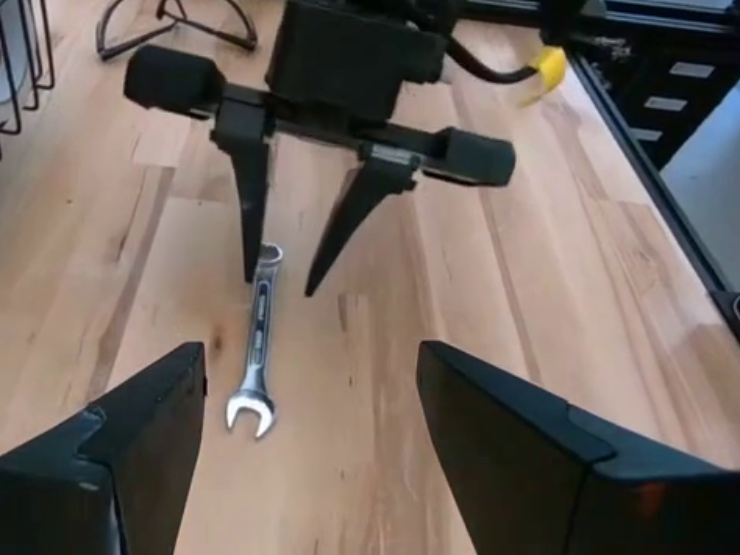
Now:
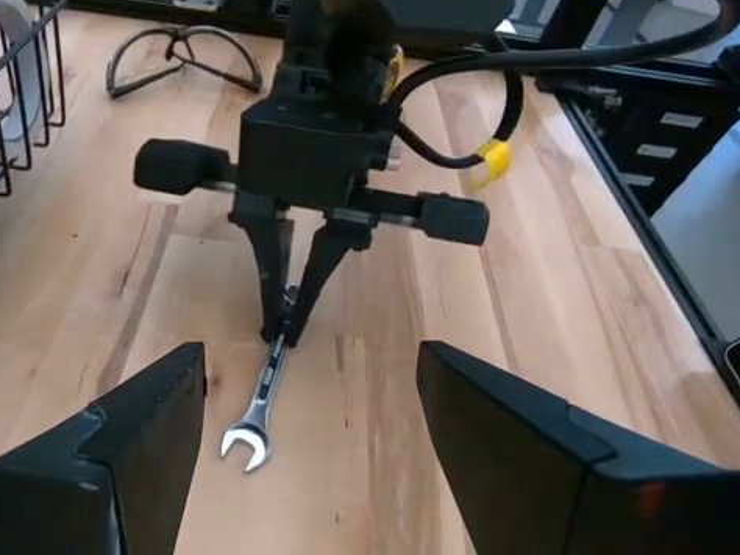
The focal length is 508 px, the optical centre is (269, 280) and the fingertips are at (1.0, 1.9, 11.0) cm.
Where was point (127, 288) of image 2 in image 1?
[124, 253]
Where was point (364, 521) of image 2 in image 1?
[370, 479]
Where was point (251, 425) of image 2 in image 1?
[256, 392]
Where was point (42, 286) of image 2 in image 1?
[38, 252]
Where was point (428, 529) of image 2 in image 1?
[434, 488]
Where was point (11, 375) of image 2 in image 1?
[10, 341]
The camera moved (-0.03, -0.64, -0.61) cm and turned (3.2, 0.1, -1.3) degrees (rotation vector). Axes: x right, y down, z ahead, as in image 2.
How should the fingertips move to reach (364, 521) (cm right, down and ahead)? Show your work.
In image 1: (370, 479)
Lens distortion: small
Corrected for the turn = (370, 479) rotated by (-3.2, -0.1, 1.3) degrees = (367, 515)
Disparity in y = 515 - 521 = -6 px, too small to triangulate
Estimated depth: about 23.3 cm
Right of the camera: about 4.4 cm
Down from the camera: about 11.2 cm
From the fingertips = (right, down, depth) - fingertips = (4.4, 11.2, 23.3) - (1.0, 1.9, 11.0) = (3.4, 9.3, 12.3) cm
Is that point where the fingertips would close? no
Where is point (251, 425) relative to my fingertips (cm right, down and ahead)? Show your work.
In image 1: (256, 392)
Lens distortion: small
Corrected for the turn = (256, 392) rotated by (-3.2, -0.1, 1.3) degrees = (252, 422)
Disparity in y = 422 - 425 = -3 px, too small to triangulate
Estimated depth: about 25.7 cm
Right of the camera = (x - centre x) * depth / focal length = (251 - 269) * 25.7 / 508 = -0.9 cm
Down from the camera = (y - centre y) * depth / focal length = (425 - 280) * 25.7 / 508 = 7.3 cm
From the fingertips = (right, down, depth) - fingertips = (-0.9, 7.3, 25.7) - (1.0, 1.9, 11.0) = (-1.9, 5.4, 14.7) cm
Is that point where the fingertips would close? no
